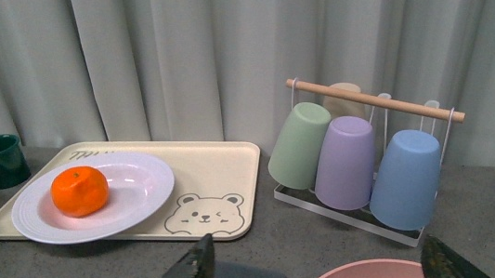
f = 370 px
I need the approach-axis distance from the fingertips to the dish rack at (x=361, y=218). Give it in centimeters. Format: JSON
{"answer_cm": 34.3}
hmm, the dish rack... left of my hand or right? Format: JSON
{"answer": "right"}
